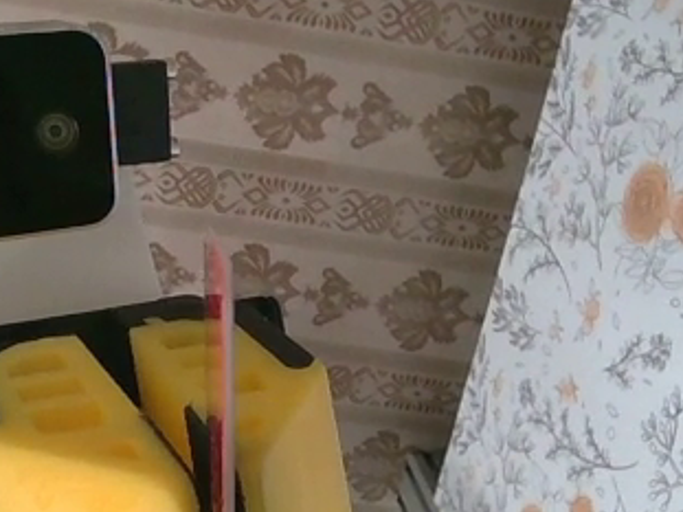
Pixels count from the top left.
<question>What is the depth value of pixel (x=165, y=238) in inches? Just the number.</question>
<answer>25</answer>
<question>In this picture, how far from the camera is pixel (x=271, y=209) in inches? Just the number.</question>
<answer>25</answer>
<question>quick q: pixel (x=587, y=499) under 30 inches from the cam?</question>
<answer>yes</answer>
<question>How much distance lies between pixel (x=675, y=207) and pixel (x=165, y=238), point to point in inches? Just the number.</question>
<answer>14</answer>
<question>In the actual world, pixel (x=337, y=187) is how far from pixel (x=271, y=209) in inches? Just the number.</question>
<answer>2</answer>
